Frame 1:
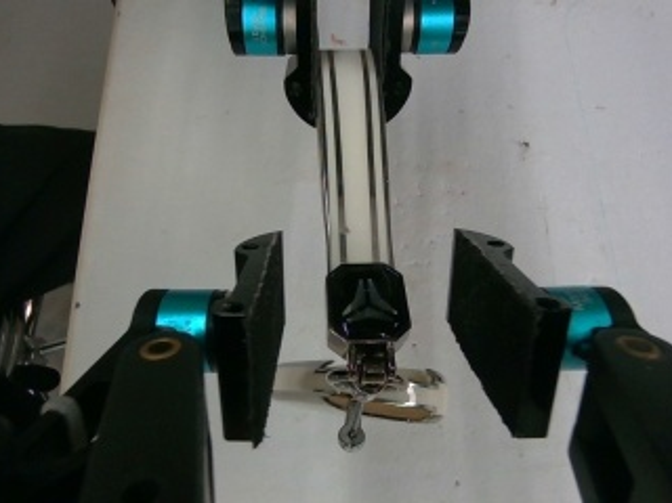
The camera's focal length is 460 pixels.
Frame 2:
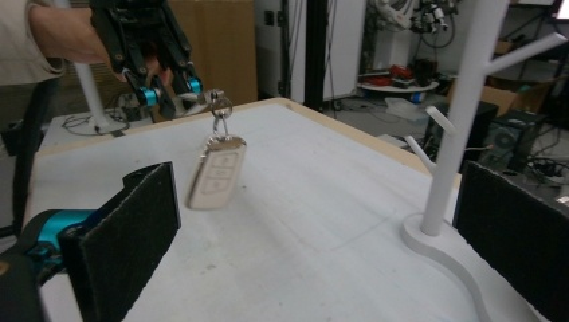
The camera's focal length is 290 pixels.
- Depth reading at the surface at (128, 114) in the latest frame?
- Around 85.1 inches.
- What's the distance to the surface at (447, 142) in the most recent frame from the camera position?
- Around 10.5 inches.
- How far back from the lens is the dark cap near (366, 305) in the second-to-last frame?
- Around 3.7 inches.
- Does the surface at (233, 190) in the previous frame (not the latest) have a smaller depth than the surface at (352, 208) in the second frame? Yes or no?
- Yes.
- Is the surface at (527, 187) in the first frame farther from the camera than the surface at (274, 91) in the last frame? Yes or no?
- No.
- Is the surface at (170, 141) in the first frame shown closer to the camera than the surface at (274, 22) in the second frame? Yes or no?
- Yes.
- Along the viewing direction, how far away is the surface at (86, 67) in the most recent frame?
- Around 77.7 inches.
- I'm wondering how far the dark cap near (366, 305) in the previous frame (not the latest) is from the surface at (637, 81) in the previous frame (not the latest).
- Around 11.8 inches.
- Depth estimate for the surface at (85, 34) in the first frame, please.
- Around 41.1 inches.
